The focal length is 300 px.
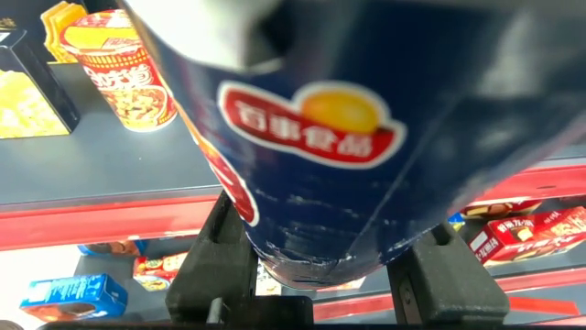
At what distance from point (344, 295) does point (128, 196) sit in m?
0.49

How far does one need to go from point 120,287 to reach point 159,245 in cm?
10.5

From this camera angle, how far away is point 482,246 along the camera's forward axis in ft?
2.16

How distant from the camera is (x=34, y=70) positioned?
294 mm

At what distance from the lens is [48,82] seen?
31.3cm

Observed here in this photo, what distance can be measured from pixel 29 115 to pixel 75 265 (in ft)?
1.43

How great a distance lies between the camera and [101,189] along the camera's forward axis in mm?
301

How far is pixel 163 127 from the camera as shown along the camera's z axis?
35.8 centimetres

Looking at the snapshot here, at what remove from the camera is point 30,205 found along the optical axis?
0.29 metres

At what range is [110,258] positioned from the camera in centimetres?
64.4

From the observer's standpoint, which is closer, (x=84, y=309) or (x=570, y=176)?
(x=570, y=176)

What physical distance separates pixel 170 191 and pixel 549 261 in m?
0.86

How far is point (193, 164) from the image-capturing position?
0.32 metres

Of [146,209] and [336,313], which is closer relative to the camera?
[146,209]

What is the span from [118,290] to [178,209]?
0.41m

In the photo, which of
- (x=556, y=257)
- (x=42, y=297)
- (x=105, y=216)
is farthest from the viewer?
(x=556, y=257)

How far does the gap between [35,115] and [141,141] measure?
109mm

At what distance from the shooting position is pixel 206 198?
0.30 meters

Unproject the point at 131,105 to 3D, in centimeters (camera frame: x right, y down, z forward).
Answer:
(-17.3, -6.8, 32.2)

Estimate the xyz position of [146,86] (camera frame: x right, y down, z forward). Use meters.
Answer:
(-0.150, -0.085, 0.309)

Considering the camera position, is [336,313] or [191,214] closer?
[191,214]

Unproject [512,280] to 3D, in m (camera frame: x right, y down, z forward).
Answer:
(0.504, 0.255, 0.678)

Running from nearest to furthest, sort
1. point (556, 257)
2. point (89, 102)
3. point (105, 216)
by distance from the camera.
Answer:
point (105, 216) < point (89, 102) < point (556, 257)
